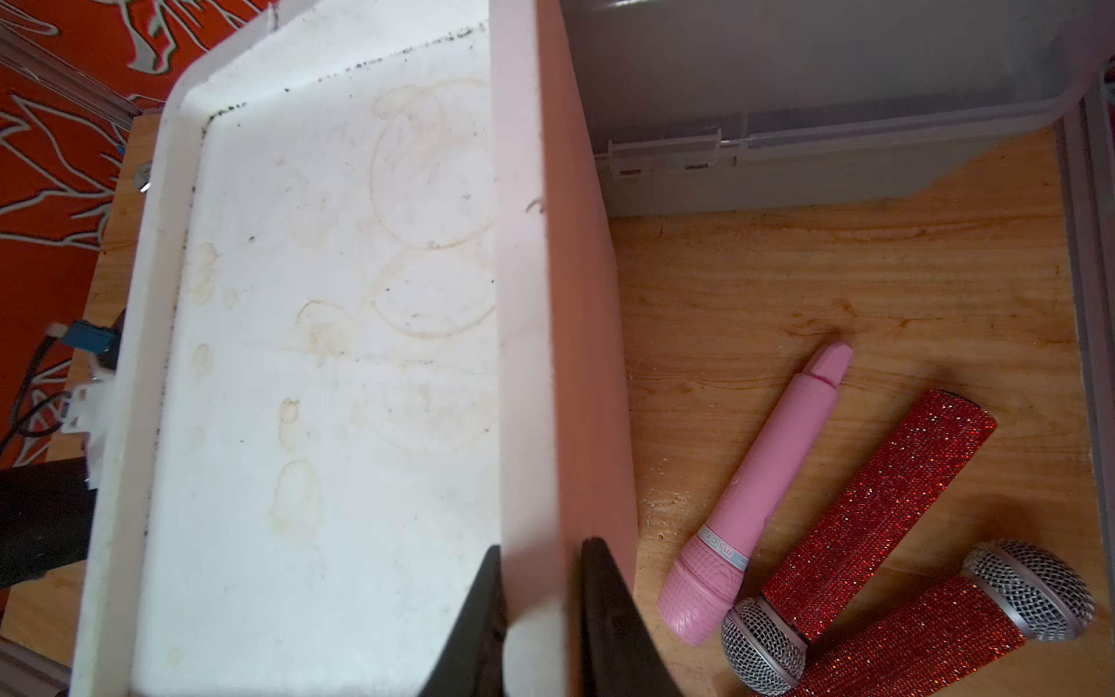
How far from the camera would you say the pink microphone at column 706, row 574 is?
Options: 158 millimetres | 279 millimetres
279 millimetres
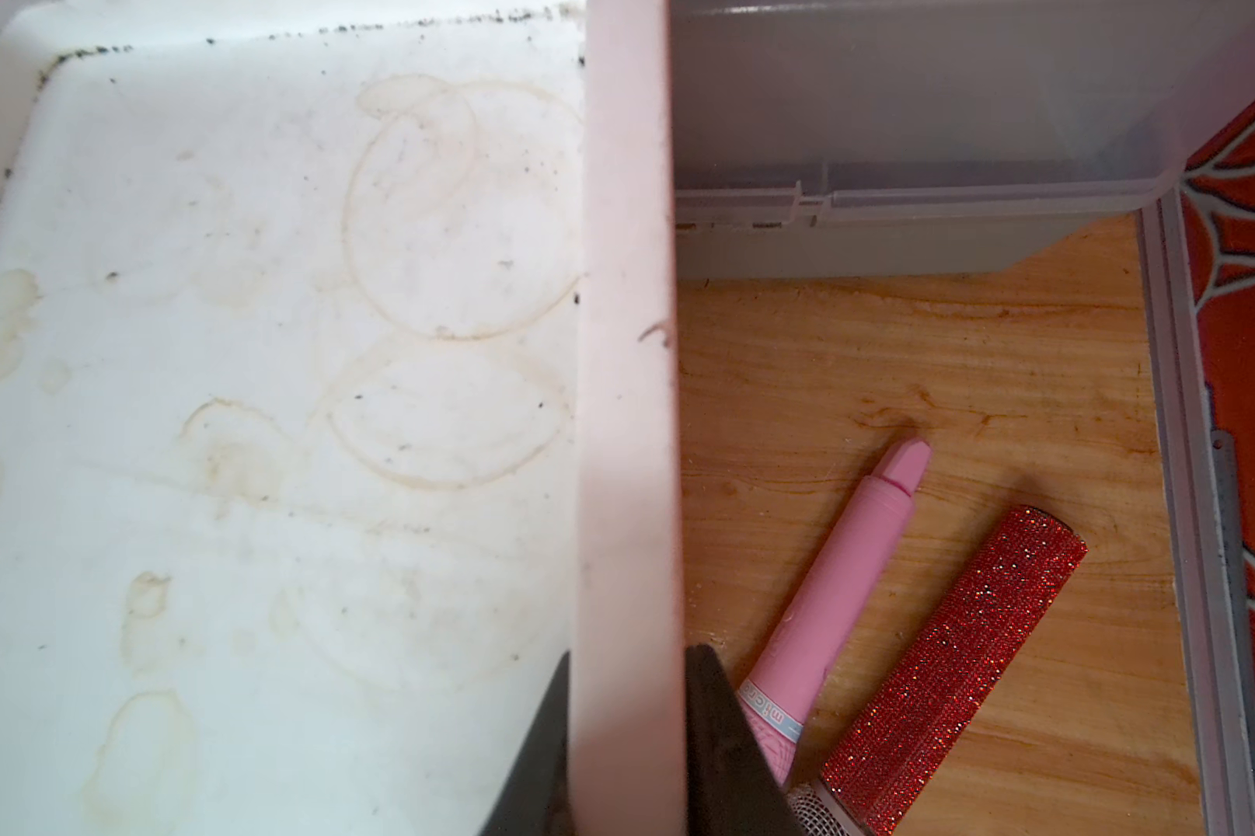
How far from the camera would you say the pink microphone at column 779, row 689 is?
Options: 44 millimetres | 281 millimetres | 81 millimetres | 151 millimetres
281 millimetres
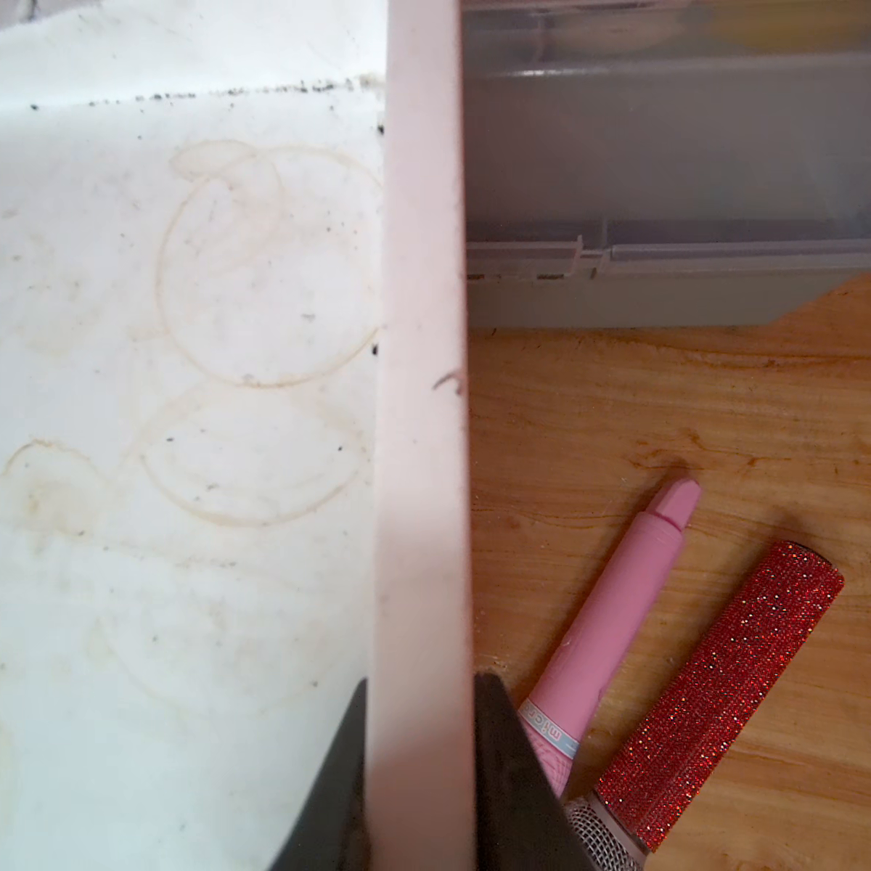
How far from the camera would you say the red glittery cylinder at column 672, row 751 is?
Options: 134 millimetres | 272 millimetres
272 millimetres
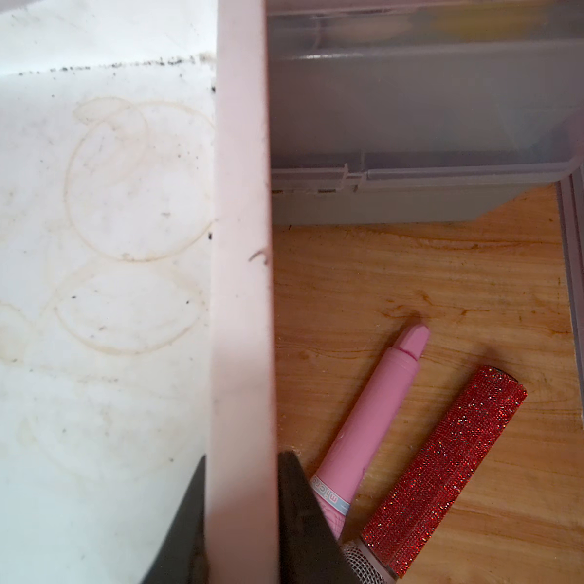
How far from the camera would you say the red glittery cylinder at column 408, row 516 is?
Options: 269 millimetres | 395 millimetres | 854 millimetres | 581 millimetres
269 millimetres
